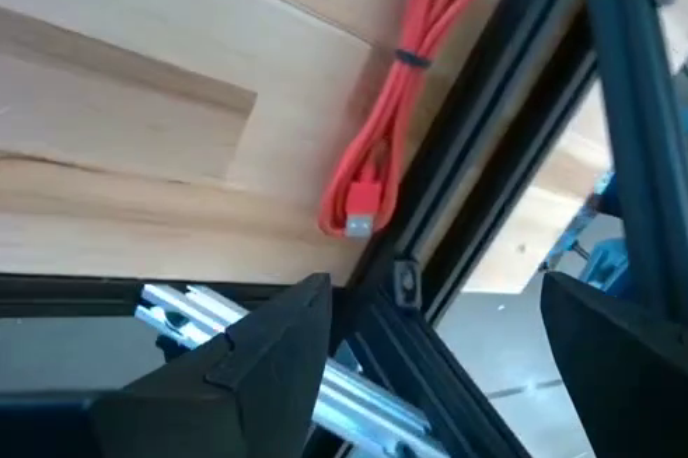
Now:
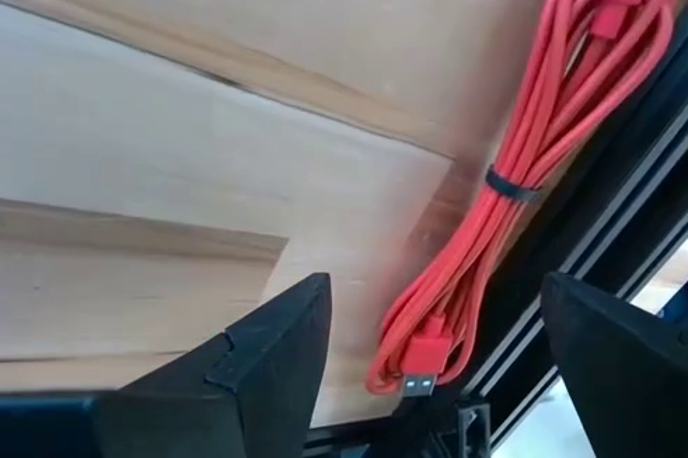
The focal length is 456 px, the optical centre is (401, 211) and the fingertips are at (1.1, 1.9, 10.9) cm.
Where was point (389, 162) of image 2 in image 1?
[326, 40]
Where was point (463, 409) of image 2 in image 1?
[397, 261]
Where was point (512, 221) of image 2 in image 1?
[414, 88]
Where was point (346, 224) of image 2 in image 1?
[298, 89]
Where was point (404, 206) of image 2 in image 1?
[339, 79]
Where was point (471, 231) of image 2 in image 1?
[386, 94]
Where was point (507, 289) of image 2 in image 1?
[424, 161]
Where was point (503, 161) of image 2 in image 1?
[403, 37]
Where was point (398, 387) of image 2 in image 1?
[344, 230]
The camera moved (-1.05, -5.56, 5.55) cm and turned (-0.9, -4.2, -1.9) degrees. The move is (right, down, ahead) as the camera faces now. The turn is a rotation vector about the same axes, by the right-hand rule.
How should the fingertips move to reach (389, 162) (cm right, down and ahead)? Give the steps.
Match in image 1: (326, 40)
Lens distortion: small
Corrected for the turn = (326, 40) rotated by (0.9, 4.2, 1.9) degrees = (365, 31)
Shift in y = 31 - 162 = -131 px
Pixels from centre = 31 - 211 = -180 px
Depth = (focal length × move down - pixels from centre × move ahead) / shift = (456 × (-5.56) - (-180) × 5.55) / (-131) = (-2535.36 - (-999)) / (-131) = -1536.36 / (-131) = 11.7 cm
Right of the camera = (x - centre x) × depth / focal length = (389 - 401) × 11.7 / 456 = -0.3 cm
Down from the camera = (y - centre y) × depth / focal length = (162 - 211) × 11.7 / 456 = -1.3 cm
Offset = (right, down, depth) - fingertips = (-0.3, -1.3, 11.7) - (1.1, 1.9, 10.9) = (-1.4, -3.2, 0.8) cm
Between the fingers? no
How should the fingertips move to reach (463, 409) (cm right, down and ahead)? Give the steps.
Match in image 1: (397, 261)
Lens distortion: small
Corrected for the turn = (397, 261) rotated by (0.9, 4.2, 1.9) degrees = (429, 254)
Shift in y = 254 - 409 = -155 px
Pixels from centre = 254 - 211 = 43 px
Depth = (focal length × move down - pixels from centre × move ahead) / shift = (456 × (-5.56) - 43 × 5.55) / (-155) = (-2535.36 - 238.65) / (-155) = -2774.01 / (-155) = 17.9 cm
Right of the camera = (x - centre x) × depth / focal length = (463 - 401) × 17.9 / 456 = 2.4 cm
Down from the camera = (y - centre y) × depth / focal length = (409 - 211) × 17.9 / 456 = 7.8 cm
Offset = (right, down, depth) - fingertips = (2.4, 7.8, 17.9) - (1.1, 1.9, 10.9) = (1.3, 5.9, 7.0) cm
Between the fingers? no
